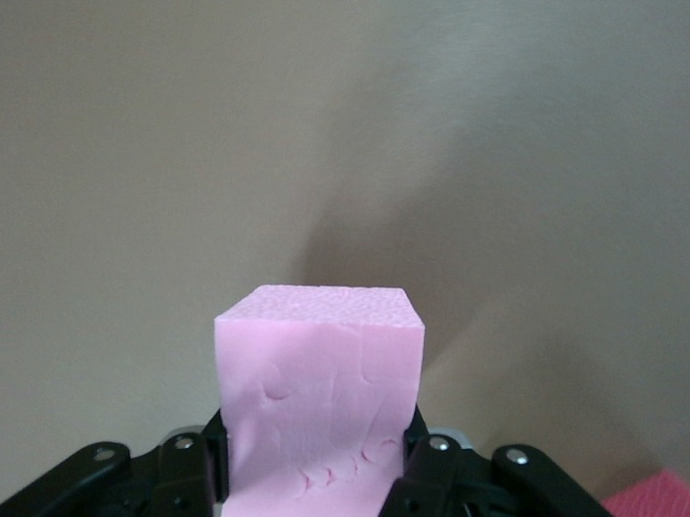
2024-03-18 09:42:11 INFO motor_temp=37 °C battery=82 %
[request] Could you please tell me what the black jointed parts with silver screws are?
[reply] They appear to be the fingers of a gripper.
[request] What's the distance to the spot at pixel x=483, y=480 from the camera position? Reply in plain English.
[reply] The distance from the camera to the spot at pixel x=483, y=480 comes out to 0.106 m.
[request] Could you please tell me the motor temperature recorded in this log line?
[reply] 37 °C
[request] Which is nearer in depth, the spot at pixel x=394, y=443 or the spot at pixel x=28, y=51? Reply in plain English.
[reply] Between the spot at pixel x=394, y=443 and the spot at pixel x=28, y=51, the one more in the foreground is the spot at pixel x=394, y=443.
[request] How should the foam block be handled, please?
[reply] Please grip it gently, as its soft surface dents easily.
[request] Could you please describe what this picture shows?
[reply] A black gripper holds a dented pink foam block above a plain greyish-beige surface, with part of a darker pinkish-red object in the bottom right corner.
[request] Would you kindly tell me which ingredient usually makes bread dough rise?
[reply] Yeast
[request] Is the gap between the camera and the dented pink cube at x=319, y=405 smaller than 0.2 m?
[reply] yes
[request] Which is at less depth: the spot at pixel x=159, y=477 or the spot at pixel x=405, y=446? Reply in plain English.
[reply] Depth-wise, of the spot at pixel x=159, y=477 and the spot at pixel x=405, y=446, the nearer is the spot at pixel x=159, y=477.
